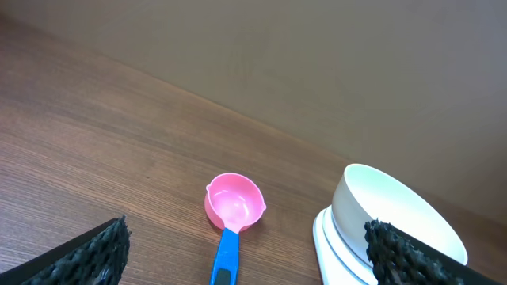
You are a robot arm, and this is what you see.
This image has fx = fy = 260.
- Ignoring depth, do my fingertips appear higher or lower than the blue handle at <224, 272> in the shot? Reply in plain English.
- The fingertips are higher in the shot.
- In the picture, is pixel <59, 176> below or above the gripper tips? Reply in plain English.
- In the picture, pixel <59, 176> is above the gripper tips.
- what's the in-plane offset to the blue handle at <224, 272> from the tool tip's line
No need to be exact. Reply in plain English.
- Lining up the fingers on the blue handle at <224, 272> means moving them 3 centimeters left and 15 centimeters down.
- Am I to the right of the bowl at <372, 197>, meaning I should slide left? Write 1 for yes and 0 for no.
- 0
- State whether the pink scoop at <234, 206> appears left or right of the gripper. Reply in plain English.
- Relative to the gripper, the pink scoop at <234, 206> is on the left.
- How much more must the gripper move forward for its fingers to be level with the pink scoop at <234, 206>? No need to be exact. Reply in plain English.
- Looking down the gripper's axis, the fingertips are behind the pink scoop at <234, 206> by 20 centimeters.
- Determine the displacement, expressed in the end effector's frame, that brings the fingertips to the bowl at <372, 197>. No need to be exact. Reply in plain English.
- Using the gripper's own axes, the move from the fingertips to the bowl at <372, 197> is 19 centimeters right, 18 centimeters down and 26 centimeters forward.
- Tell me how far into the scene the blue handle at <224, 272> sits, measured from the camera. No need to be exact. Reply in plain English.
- The blue handle at <224, 272> lies at roughly 25 centimeters from the camera.
